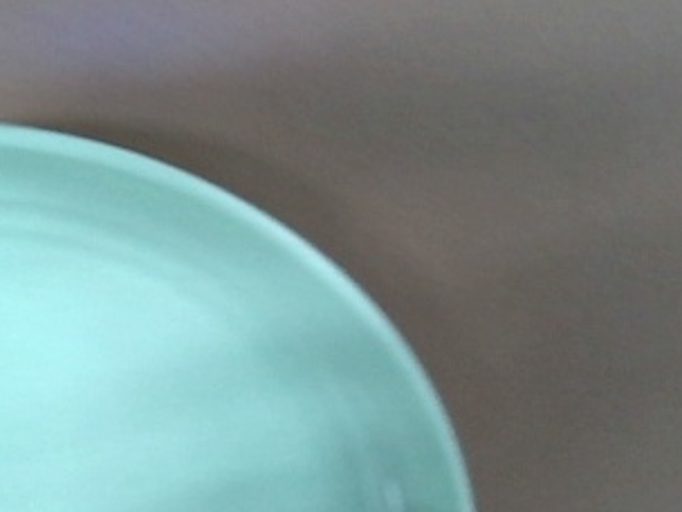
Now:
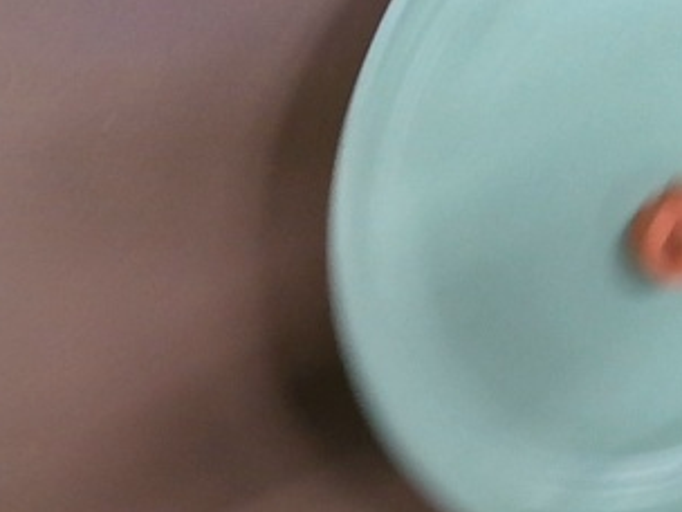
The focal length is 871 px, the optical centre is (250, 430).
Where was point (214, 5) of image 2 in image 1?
out of view
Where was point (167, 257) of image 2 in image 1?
out of view
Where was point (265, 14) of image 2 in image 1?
out of view
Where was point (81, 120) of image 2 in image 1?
out of view
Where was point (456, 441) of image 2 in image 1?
out of view
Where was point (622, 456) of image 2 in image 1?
out of view
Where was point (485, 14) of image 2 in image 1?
out of view
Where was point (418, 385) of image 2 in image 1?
out of view
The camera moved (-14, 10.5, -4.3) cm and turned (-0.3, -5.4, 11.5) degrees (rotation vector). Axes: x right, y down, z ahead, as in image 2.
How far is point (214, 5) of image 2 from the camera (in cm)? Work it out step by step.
Same point in image 1: out of view, so can't triangulate
Estimated depth ≈ 20.8 cm
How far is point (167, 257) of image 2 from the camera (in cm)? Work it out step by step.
Same point in image 1: out of view, so can't triangulate
Estimated depth ≈ 22.7 cm
